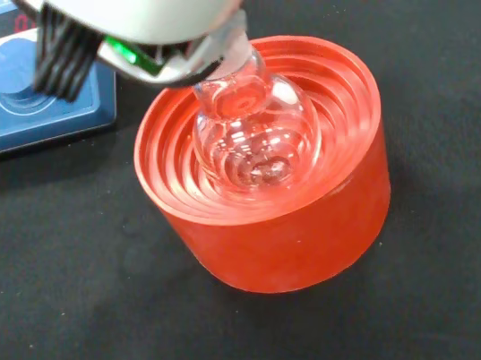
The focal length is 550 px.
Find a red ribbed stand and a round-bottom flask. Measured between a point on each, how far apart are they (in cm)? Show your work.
Red ribbed stand: at (288, 245), depth ~ 19.0 cm
Round-bottom flask: at (257, 127), depth ~ 20.1 cm
Gap across the image ~ 4.4 cm
Depth gap = 20.1 - 19.0 = 1.1 cm
Total distance = sqrt(gap across the image**2 + depth gap**2) = sqrt(4.4**2 + 1.1**2) = 4.5 cm
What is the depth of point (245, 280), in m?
0.21
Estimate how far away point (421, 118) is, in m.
0.25
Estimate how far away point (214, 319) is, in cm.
21.7
